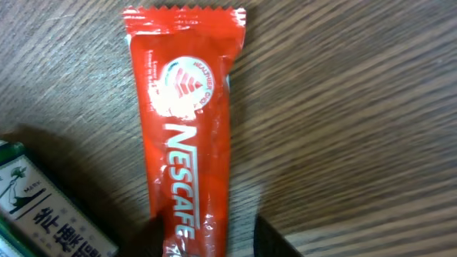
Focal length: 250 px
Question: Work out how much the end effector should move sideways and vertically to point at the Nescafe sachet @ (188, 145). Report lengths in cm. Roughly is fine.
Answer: Slide 1 centimeter to the left and 4 centimeters up.

